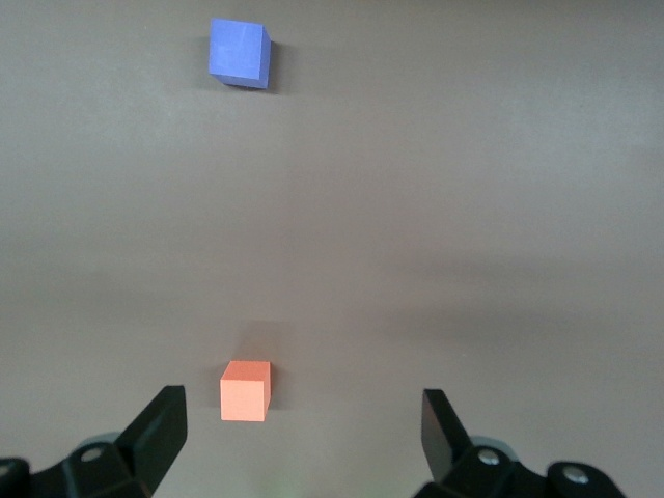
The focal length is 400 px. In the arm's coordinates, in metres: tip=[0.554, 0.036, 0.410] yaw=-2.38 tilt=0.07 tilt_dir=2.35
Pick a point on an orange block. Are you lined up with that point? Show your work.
Orange block: pixel (246, 390)
Where the gripper would land: (323, 239)
Error right in the image ≈ -0.110 m
Error up in the image ≈ -0.202 m
Image right, in the arm's axes = (cos(yaw), sin(yaw)) = (cos(-2.38), sin(-2.38)) = (-0.724, -0.690)
Image up, in the arm's axes = (-sin(yaw), cos(yaw)) = (0.690, -0.724)
Move = error right × image right + error up × image up = -0.110 × (-0.724, -0.690) + (-0.202) × (0.690, -0.724) = (-0.060, 0.222) m
Goal = tip + move = (0.554, 0.036) + (-0.060, 0.222) = (0.494, 0.258) m
Length of the move = √((-0.060)² + 0.222²) = 0.230 m
Lined up (within 0.02 m)? 0.230 ≥ 0.02, so no
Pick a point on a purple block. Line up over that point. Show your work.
Purple block: pixel (240, 54)
Where the gripper would land: (323, 239)
Error right in the image ≈ -0.092 m
Error up in the image ≈ 0.231 m
Image right, in the arm's axes = (cos(yaw), sin(yaw)) = (cos(-2.38), sin(-2.38)) = (-0.724, -0.690)
Image up, in the arm's axes = (-sin(yaw), cos(yaw)) = (0.690, -0.724)
Move = error right × image right + error up × image up = -0.092 × (-0.724, -0.690) + 0.231 × (0.690, -0.724) = (0.226, -0.104) m
Goal = tip + move = (0.554, 0.036) + (0.226, -0.104) = (0.780, -0.068) m
Length of the move = √(0.226² + (-0.104)²) = 0.249 m
Lined up to begin with (within 0.02 m)? 0.249 ≥ 0.02, so no
